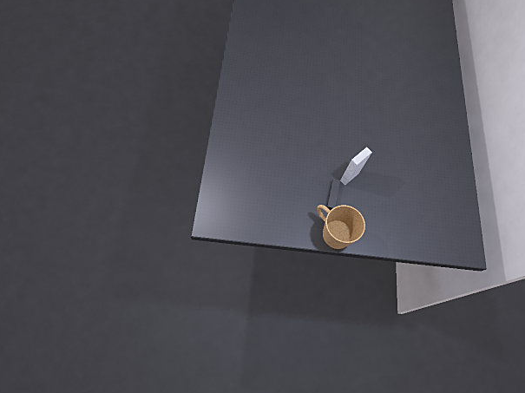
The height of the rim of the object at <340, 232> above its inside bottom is 3 in.
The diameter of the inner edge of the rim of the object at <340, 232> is 4 in.
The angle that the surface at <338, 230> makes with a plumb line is 90 deg.
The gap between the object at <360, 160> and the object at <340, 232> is 4 in.
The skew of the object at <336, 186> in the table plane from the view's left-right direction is 76 deg.
